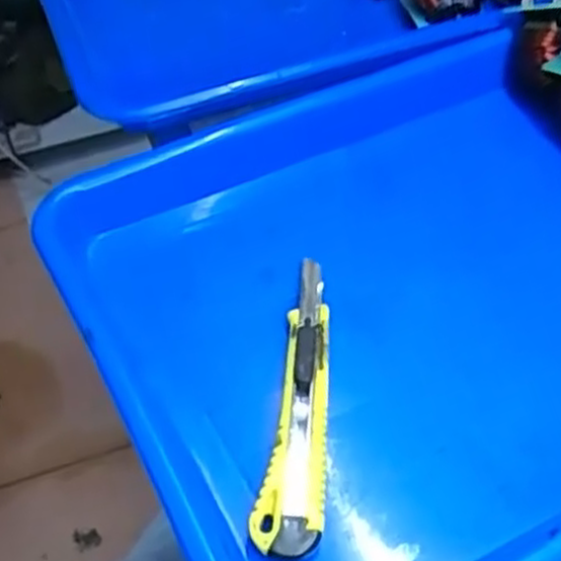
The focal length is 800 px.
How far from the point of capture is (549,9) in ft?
1.387

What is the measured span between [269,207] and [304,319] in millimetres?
84

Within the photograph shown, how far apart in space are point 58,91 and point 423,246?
111.7 centimetres

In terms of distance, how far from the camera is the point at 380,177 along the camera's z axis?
0.425 metres

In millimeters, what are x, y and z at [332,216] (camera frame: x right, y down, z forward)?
(26, -32, 408)

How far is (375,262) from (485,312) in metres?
0.063

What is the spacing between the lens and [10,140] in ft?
4.705

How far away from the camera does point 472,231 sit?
16.59 inches

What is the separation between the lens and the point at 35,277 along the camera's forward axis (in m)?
1.508

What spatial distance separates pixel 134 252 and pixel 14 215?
1.241m

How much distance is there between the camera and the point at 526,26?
1.440 feet

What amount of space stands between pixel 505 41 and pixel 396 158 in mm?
94

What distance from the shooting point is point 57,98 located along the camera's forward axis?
1.393 meters

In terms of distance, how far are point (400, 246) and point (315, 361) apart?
0.114 m

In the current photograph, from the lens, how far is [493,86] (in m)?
0.450

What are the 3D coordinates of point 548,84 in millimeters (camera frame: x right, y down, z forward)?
(142, -104, 436)

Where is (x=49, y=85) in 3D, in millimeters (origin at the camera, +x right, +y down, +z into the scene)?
(-396, -333, 1381)

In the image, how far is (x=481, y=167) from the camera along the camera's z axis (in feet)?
1.413
